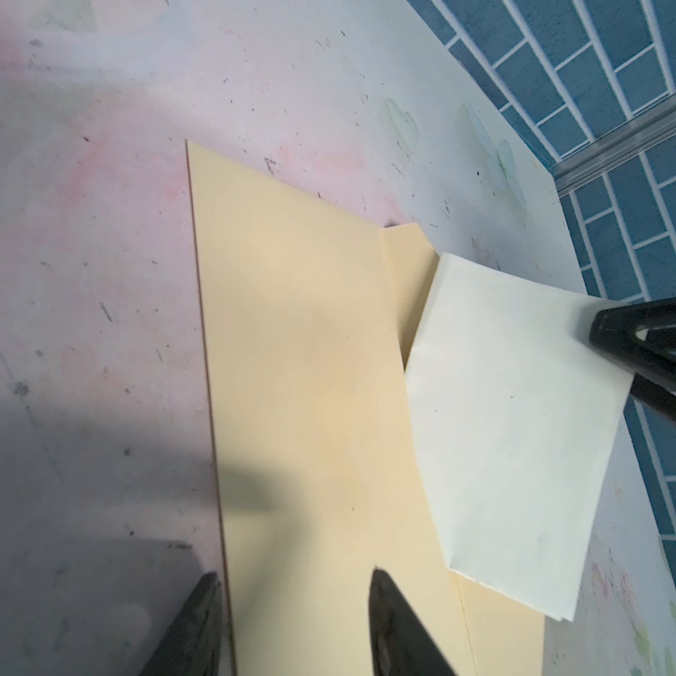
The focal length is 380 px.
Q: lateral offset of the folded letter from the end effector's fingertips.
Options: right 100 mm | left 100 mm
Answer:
right 100 mm
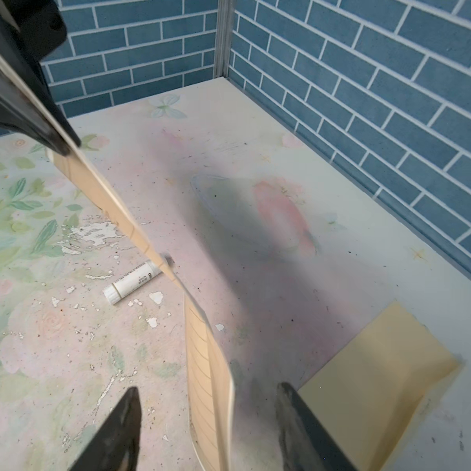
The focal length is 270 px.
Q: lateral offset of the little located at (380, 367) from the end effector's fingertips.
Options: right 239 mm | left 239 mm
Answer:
right 239 mm
